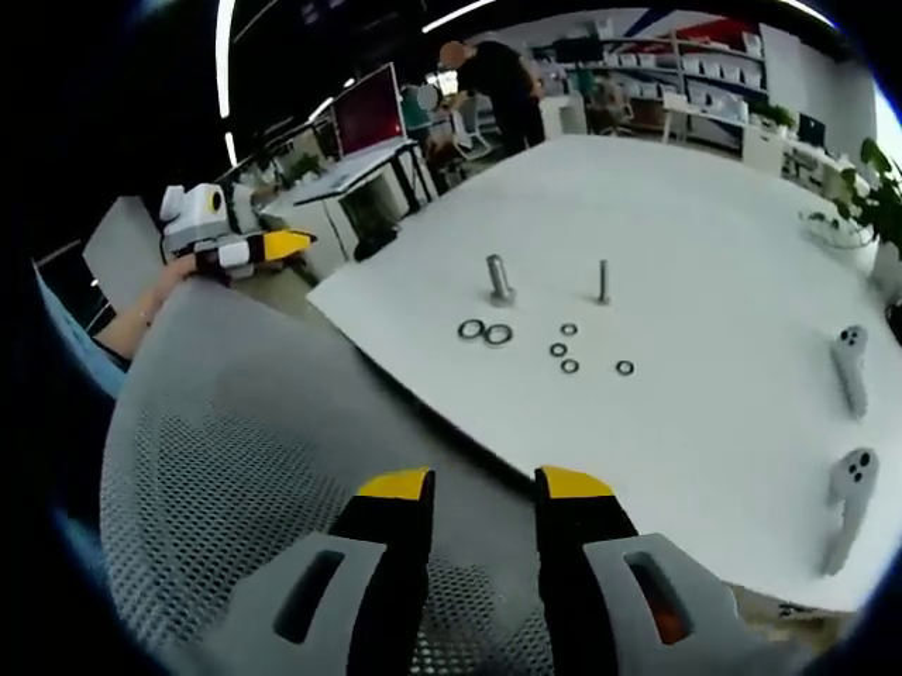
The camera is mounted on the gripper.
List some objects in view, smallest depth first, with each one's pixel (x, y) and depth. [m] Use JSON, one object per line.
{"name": "metal bolt", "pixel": [603, 299], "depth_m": 0.337}
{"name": "metal bolt", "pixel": [502, 295], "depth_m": 0.382}
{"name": "black computer monitor", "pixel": [368, 113], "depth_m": 0.665}
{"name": "gray mesh chair", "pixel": [470, 141], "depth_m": 2.357}
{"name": "gray mesh chair", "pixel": [610, 107], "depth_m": 3.166}

